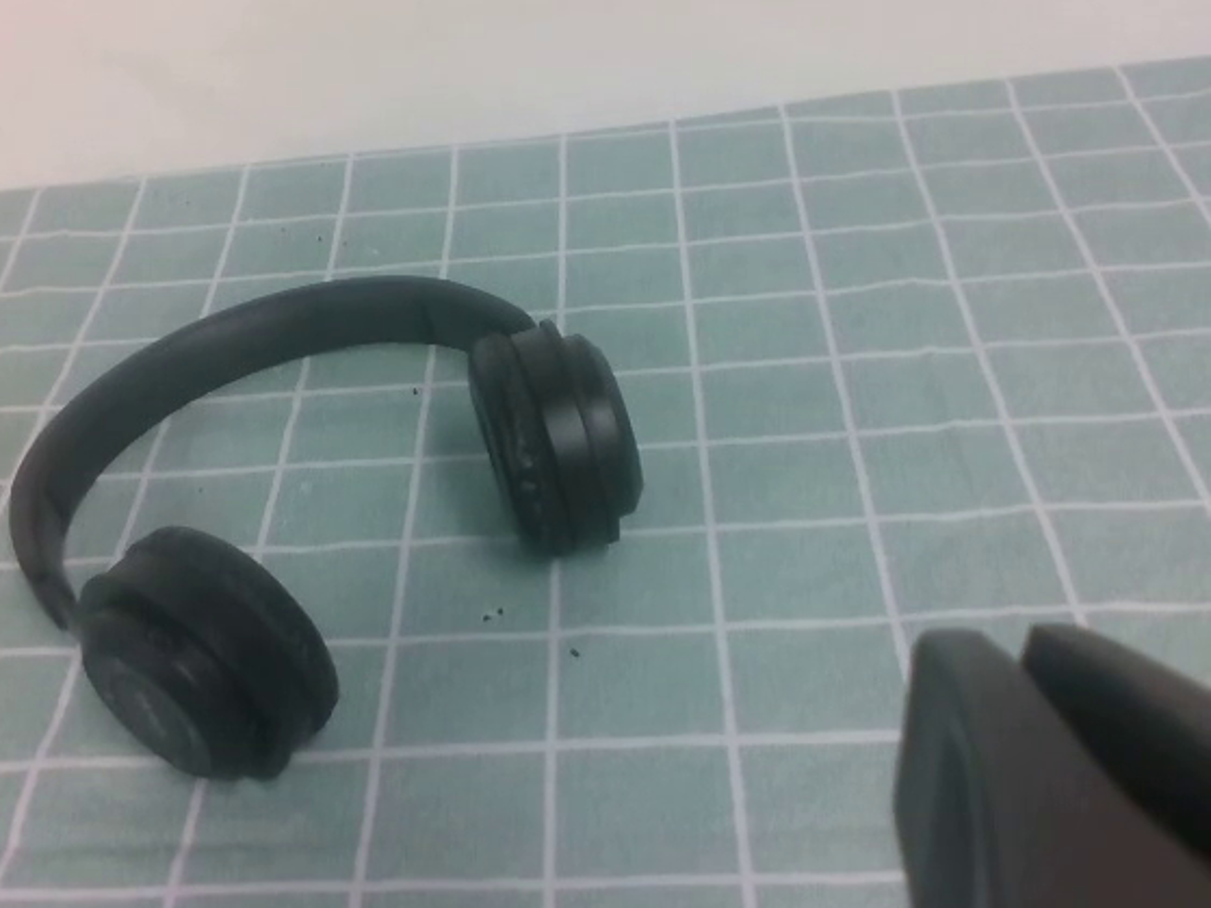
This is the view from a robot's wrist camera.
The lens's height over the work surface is 29.3 centimeters.
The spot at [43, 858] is 0.0 centimeters above the work surface.
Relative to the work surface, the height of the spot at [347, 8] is 6.9 centimeters.
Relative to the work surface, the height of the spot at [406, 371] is 0.0 centimeters.
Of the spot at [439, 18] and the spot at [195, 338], the spot at [195, 338] is lower.
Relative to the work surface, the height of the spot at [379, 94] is 2.7 centimeters.
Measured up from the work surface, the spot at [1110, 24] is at 2.0 centimeters.
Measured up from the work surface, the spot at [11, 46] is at 7.0 centimeters.
